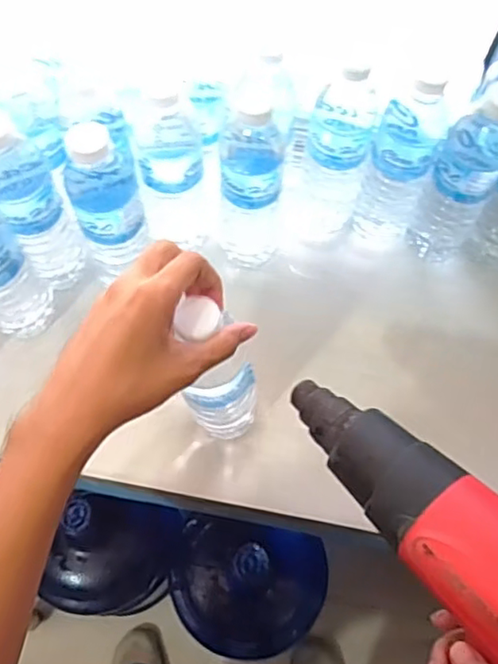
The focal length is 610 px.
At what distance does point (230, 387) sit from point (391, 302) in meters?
0.244

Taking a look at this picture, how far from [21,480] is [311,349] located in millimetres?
344

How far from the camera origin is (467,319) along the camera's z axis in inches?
24.16

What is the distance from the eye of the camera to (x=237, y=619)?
94.1 centimetres

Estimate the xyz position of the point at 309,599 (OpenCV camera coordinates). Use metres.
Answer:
(0.096, 0.423, 0.966)

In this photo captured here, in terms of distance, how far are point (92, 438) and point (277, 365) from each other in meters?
0.290

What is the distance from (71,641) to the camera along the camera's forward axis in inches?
48.28

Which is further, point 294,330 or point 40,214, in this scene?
point 294,330

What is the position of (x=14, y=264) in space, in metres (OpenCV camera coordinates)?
(-0.195, -0.057, 0.505)

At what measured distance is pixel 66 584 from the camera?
3.086 ft

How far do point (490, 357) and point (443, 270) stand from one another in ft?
0.338

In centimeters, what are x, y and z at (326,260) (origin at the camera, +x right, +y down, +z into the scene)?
(8.1, -7.6, 64.2)

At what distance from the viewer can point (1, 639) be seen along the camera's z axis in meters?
0.328

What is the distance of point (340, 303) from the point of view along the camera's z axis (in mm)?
623

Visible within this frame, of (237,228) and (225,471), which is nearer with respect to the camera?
(225,471)

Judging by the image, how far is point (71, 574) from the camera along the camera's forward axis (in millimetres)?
940

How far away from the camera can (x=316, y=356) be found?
0.609 meters

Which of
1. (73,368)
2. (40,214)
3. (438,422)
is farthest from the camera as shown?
(438,422)

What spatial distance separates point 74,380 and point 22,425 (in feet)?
0.127

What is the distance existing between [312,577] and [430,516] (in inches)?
26.92

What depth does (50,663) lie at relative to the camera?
3.970ft

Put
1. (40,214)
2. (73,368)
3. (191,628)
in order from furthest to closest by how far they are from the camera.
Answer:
(191,628)
(40,214)
(73,368)

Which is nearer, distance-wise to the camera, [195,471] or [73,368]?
[73,368]
